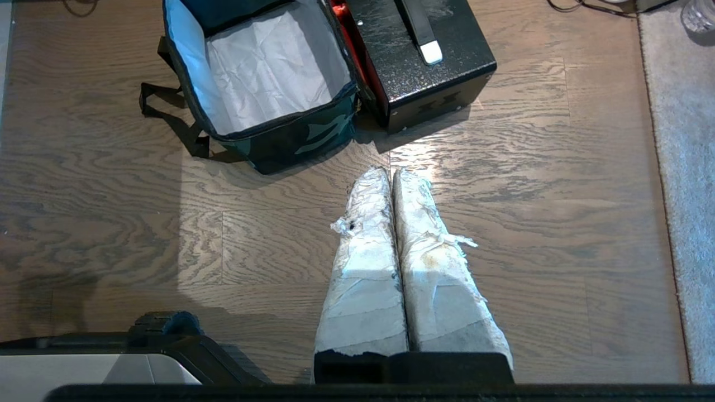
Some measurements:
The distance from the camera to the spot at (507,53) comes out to 63.8 centimeters.
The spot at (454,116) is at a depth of 62.8 centimeters.
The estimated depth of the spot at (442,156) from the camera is 62.0 centimeters.
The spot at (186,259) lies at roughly 61.5 centimeters from the camera.
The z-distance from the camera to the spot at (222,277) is 61.0 centimeters.
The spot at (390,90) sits 50.8 centimeters from the camera.
